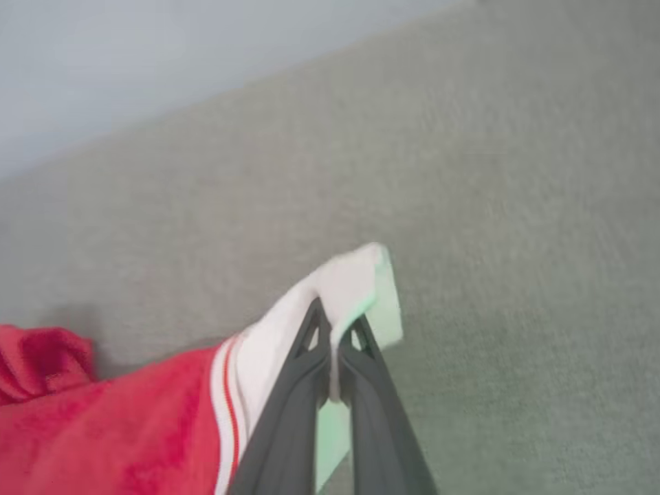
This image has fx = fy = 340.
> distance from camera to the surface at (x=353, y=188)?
227 mm
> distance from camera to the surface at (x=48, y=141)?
506 mm
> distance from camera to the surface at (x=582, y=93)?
216 mm
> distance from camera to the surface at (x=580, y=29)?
236 mm
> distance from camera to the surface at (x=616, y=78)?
215 mm
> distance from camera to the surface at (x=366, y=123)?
245 mm
